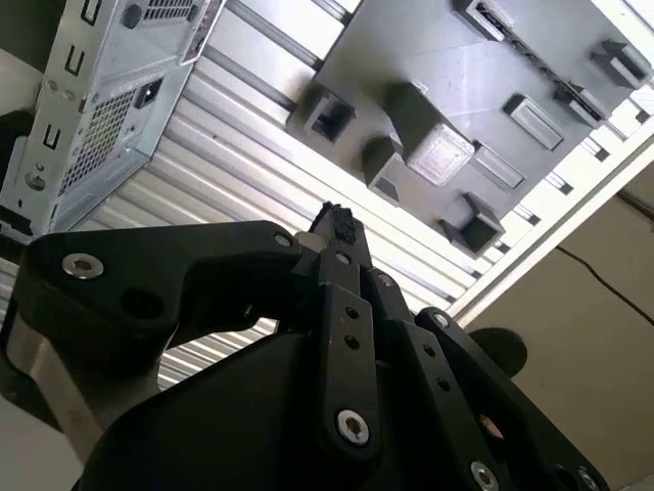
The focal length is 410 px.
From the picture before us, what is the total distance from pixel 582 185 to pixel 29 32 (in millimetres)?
427

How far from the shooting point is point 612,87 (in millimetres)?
318

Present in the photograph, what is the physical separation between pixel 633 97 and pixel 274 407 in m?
0.40

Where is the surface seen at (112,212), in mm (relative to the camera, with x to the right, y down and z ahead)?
(-206, -31, 388)

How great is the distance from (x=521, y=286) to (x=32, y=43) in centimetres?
155.0

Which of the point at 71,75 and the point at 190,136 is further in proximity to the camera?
the point at 190,136

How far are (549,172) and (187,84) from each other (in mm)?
321

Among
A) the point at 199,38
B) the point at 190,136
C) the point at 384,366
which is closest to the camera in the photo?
the point at 384,366

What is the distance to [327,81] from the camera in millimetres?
322

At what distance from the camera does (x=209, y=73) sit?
324mm

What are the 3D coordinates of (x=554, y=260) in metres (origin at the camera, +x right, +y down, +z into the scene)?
(0.798, 0.054, 1.402)

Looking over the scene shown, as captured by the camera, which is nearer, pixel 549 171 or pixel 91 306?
pixel 91 306

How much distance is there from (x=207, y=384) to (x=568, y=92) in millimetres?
349

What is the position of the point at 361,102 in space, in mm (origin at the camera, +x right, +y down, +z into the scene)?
(29, -116, 331)

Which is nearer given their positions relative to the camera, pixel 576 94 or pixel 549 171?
pixel 576 94

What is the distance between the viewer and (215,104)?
0.34 m

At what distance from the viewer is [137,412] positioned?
5.6cm

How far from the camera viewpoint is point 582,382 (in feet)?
5.76

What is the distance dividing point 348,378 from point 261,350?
0.059ft

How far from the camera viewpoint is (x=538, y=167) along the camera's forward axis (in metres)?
0.36

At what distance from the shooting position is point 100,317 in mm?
63

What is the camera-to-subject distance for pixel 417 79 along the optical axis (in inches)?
12.59

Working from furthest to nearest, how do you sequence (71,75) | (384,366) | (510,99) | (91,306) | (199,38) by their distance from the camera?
(510,99) → (199,38) → (71,75) → (384,366) → (91,306)
